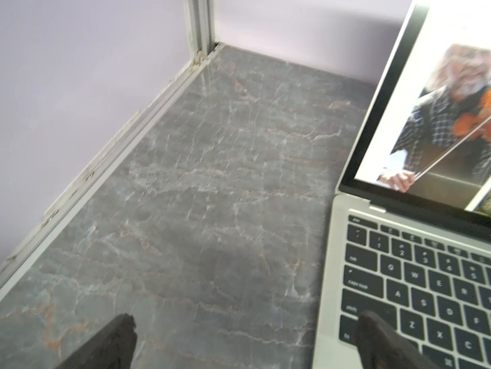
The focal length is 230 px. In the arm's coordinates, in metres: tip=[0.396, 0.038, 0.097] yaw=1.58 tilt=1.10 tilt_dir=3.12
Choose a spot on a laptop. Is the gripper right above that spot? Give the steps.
Laptop: pixel (444, 248)
Going straight down, the gripper lands at: (234, 348)
Offset right in the image ≈ 0.185 m
Offset up in the image ≈ 0.068 m
Image right, in the arm's axes = (cos(yaw), sin(yaw)) = (cos(1.58), sin(1.58)) = (-0.009, 1.000)
Image up, in the arm's axes = (-sin(yaw), cos(yaw)) = (-1.000, -0.009)
Move = offset right × image right + offset up × image up = 0.185 × (-0.009, 1.000) + 0.068 × (-1.000, -0.009) = (-0.070, 0.184) m
New position = tip + move = (0.396, 0.038) + (-0.070, 0.184) = (0.326, 0.222) m
Length of the move = √((-0.070)² + 0.184²) = 0.197 m
Lined up (within 0.02 m)? 0.197 ≥ 0.02, so no
